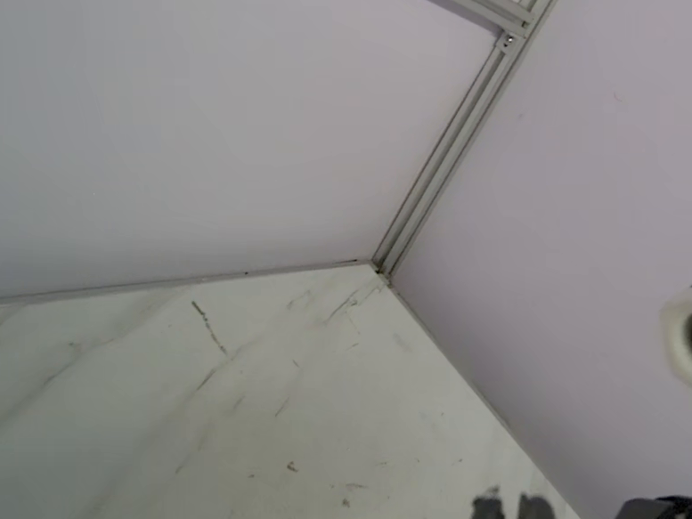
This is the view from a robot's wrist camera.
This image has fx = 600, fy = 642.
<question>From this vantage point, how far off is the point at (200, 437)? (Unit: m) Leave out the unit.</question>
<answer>0.574</answer>
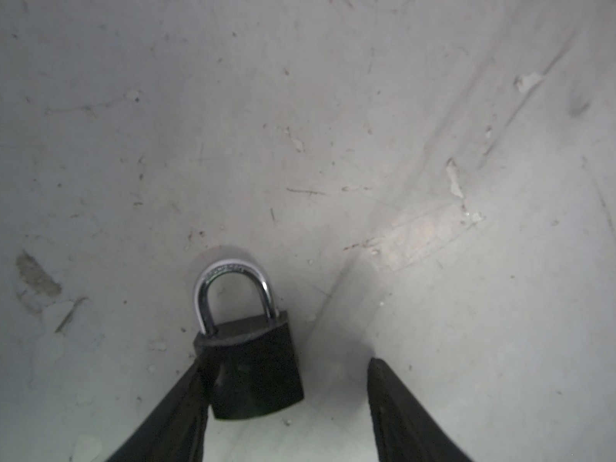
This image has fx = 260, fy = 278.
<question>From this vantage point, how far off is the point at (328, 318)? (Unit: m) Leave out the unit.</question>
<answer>0.094</answer>
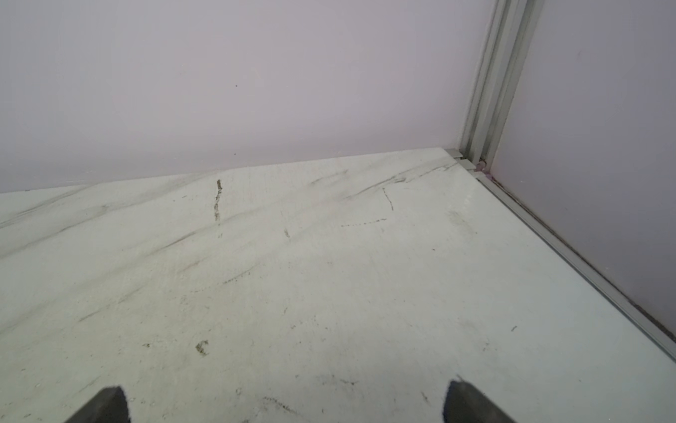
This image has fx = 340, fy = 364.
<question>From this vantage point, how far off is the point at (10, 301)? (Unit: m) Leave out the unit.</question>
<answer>0.218</answer>
